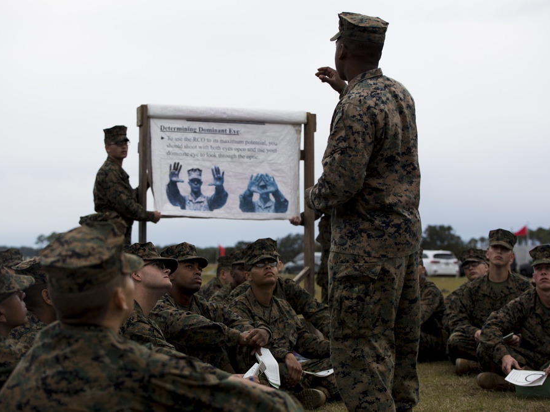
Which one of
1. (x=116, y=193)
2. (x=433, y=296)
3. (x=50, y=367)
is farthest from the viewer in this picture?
(x=433, y=296)

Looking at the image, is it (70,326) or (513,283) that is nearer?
(70,326)

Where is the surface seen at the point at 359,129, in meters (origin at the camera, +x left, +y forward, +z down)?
(-0.48, 3.95, -0.44)

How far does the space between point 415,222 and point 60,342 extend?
243cm

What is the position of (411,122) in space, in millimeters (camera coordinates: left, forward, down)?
(-844, 4290, -518)

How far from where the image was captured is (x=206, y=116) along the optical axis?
26.9 feet

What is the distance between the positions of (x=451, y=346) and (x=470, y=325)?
333mm

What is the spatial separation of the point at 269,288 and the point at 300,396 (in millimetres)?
1166

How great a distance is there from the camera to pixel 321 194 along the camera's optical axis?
4.04m

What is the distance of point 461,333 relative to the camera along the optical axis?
8.31m

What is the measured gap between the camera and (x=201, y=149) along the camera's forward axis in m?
8.25

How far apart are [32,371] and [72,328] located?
0.19 meters

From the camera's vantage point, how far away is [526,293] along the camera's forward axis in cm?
733

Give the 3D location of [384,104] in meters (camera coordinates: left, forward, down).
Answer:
(-0.64, 4.07, -0.60)

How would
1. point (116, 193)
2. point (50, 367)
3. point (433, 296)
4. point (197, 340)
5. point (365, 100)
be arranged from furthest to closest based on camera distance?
point (433, 296), point (116, 193), point (197, 340), point (365, 100), point (50, 367)

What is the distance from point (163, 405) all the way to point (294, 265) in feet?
131

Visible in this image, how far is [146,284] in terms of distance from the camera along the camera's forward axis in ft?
16.5

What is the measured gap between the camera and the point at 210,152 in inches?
326

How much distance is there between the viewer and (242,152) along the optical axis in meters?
8.35

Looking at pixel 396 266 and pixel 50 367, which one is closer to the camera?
pixel 50 367

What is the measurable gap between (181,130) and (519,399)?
15.3ft

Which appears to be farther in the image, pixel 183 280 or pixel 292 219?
pixel 292 219

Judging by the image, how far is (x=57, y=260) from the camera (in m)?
2.34
